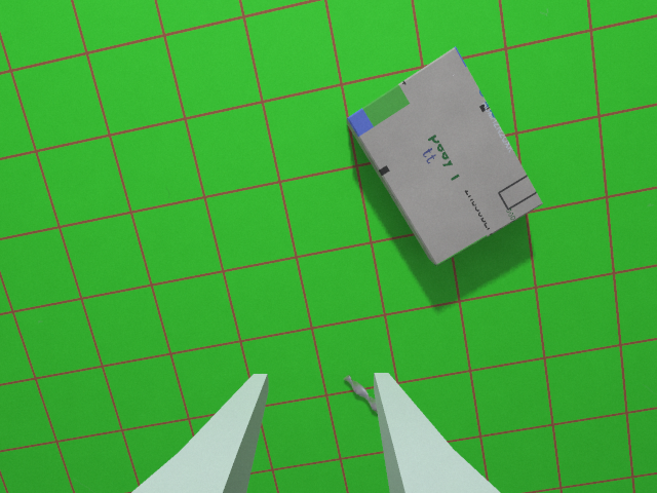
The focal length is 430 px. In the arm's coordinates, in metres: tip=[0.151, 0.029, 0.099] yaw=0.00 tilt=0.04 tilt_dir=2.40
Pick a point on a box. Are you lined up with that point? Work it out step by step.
Box: at (443, 158)
Spot straight below the gripper: (331, 276)
Gap right in the picture ≈ 0.056 m
Gap up in the picture ≈ 0.065 m
Picture right, in the arm's axes = (cos(yaw), sin(yaw)) = (cos(0.00), sin(0.00)) = (1.000, 0.000)
Picture up, in the arm's axes = (-sin(yaw), cos(yaw)) = (0.000, 1.000)
Move = gap right · picture right + gap up · picture up = 0.056 · (1.000, 0.000) + 0.065 · (0.000, 1.000) = (0.056, 0.065) m
Goal = tip + move = (0.151, 0.029) + (0.056, 0.065) = (0.207, 0.094) m
Distance to move = √(0.056² + 0.065²) = 0.086 m
Lined up (within 0.02 m)? 0.086 ≥ 0.02, so no
